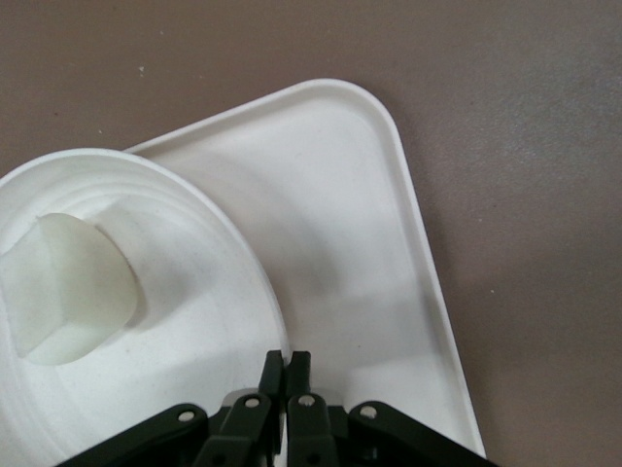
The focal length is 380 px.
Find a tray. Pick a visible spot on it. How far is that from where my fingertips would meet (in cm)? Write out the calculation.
Where the fingertips would meet: pixel (288, 372), depth: about 16.4 cm
Tray: pixel (303, 164), depth: about 17.4 cm
Forward = object depth - fingertip depth = 17.4 - 16.4 = 1.0 cm
Right of the fingertips: about 0.6 cm
Down from the fingertips: about -9.2 cm
Distance = sqrt(forward^2 + right^2 + down^2) = sqrt(1.0^2 + 0.6^2 + (-9.2)^2) = 9.3 cm
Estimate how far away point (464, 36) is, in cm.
15.9
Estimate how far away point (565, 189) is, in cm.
15.5
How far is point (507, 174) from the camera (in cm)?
15.9
